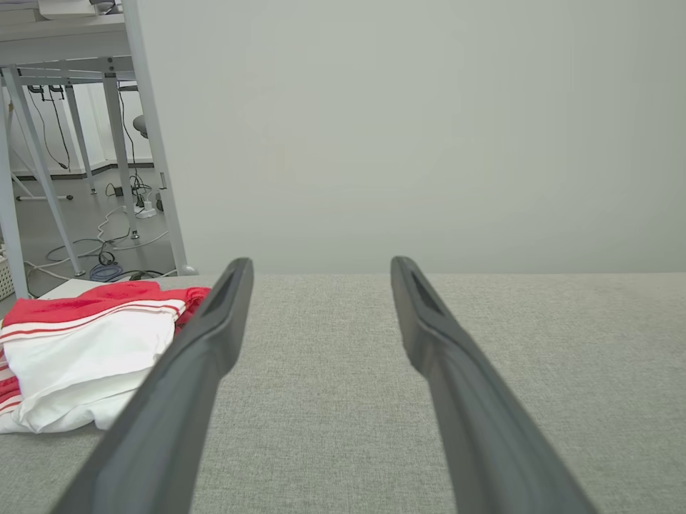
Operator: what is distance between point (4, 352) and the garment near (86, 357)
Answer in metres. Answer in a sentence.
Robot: The actual distance between point (4, 352) and the garment near (86, 357) is close to 0.072 metres.
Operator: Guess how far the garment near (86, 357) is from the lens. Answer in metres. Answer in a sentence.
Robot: In camera coordinates, the garment near (86, 357) has a depth of 0.273 metres.
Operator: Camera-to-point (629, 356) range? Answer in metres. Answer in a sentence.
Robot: By my estimate, point (629, 356) is 0.340 metres from the camera.
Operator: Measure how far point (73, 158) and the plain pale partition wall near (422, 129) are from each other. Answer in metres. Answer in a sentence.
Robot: The distance from point (73, 158) to the plain pale partition wall near (422, 129) is 2.747 metres.
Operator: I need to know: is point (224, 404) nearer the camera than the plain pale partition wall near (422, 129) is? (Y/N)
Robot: Y
